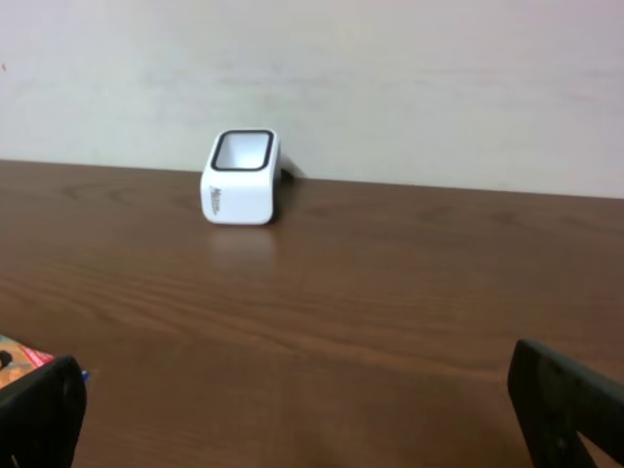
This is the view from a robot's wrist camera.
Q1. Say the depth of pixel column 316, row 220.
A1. 52 cm.

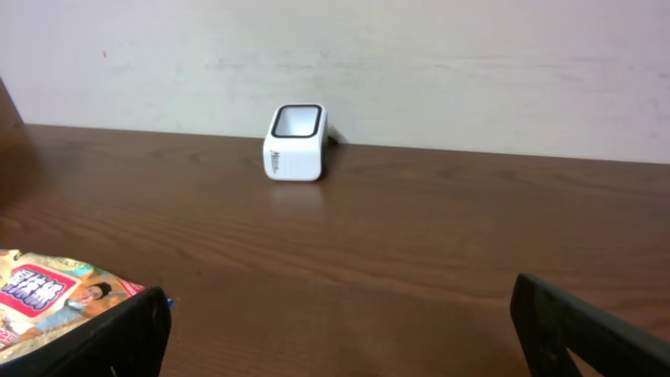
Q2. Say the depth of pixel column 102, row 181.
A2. 55 cm.

